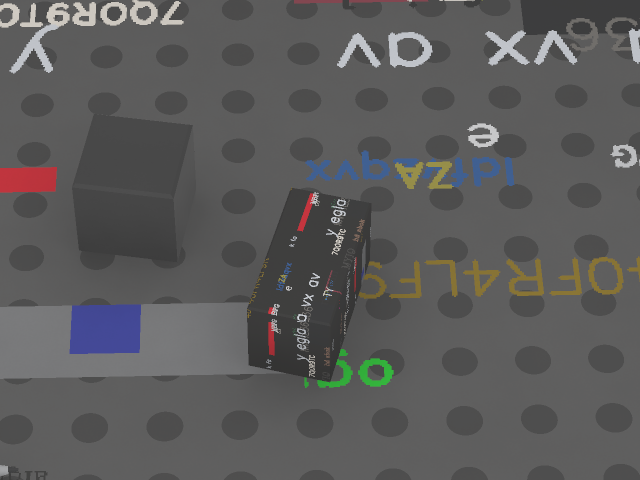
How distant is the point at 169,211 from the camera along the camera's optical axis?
1013mm

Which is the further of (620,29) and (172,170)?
(620,29)

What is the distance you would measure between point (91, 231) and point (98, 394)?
0.078m

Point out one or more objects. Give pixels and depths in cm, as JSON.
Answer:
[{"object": "block", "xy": [134, 187], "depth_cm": 100.9}]

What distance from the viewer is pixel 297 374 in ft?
3.273

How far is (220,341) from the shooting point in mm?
1011

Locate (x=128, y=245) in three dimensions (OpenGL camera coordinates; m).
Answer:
(-0.083, -0.002, -1.034)

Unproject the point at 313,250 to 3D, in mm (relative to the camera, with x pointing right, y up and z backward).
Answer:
(-3, -4, -993)

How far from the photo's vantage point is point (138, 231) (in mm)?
1026

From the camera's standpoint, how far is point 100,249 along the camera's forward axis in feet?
3.409

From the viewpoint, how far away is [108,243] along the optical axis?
1.035 metres

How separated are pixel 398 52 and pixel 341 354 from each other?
7.18 inches

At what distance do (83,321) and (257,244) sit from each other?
3.35 inches

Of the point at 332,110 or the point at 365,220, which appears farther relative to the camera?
the point at 332,110

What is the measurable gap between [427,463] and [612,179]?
0.586 feet

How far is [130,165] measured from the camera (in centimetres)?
101.8

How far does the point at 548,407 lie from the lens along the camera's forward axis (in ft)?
3.244

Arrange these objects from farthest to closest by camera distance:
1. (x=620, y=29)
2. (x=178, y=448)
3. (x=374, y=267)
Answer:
(x=620, y=29), (x=374, y=267), (x=178, y=448)
